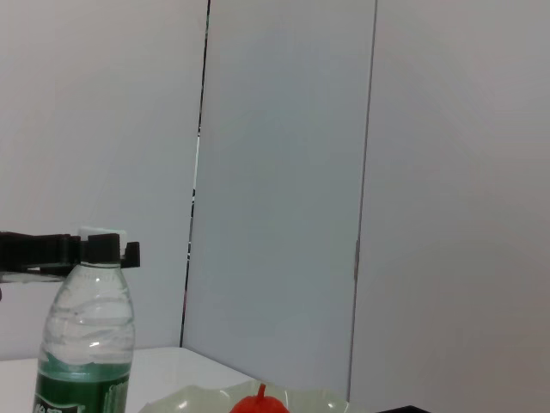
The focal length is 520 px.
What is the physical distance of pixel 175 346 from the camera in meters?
0.924

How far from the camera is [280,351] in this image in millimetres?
718

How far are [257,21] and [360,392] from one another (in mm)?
575

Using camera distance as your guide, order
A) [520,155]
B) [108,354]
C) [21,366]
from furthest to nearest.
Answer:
[21,366], [520,155], [108,354]

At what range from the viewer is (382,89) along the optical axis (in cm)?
61.4

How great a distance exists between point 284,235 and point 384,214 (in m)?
0.181

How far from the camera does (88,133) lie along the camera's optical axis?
82.7cm

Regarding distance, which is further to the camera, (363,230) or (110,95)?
(110,95)

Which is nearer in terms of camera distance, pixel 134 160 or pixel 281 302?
pixel 281 302

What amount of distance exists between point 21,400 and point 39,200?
11.93 inches

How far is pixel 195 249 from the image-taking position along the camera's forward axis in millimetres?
921

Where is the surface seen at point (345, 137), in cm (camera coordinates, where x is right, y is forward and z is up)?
(8.1, 65.6, 8.9)

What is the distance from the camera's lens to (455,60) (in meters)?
0.541

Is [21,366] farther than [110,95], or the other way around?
[110,95]

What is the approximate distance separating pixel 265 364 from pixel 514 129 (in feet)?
1.506

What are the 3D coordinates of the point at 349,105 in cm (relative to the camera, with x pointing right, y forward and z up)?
(8.6, 65.5, 12.9)

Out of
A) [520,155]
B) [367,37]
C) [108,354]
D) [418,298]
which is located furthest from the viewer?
[367,37]

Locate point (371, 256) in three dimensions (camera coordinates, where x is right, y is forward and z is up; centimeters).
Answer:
(10.5, 60.4, -5.7)

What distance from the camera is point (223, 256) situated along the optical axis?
850mm

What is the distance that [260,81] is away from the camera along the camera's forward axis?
811 mm

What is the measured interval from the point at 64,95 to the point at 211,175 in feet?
0.854

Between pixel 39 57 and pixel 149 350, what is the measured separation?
493 millimetres

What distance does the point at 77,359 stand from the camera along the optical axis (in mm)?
309
